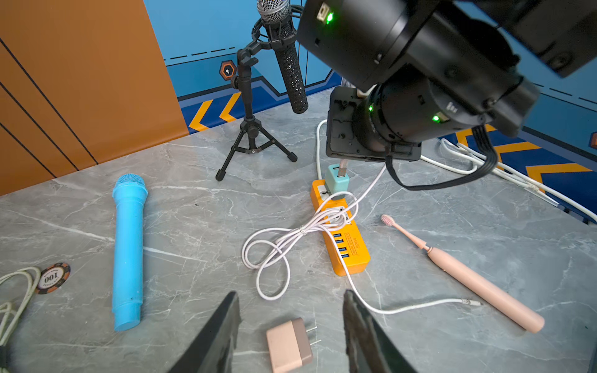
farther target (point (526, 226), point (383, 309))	point (526, 226)
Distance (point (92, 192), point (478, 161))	81.4 cm
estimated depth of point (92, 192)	39.2 cm
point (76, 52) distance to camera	35.4 cm
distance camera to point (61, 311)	26.8 cm
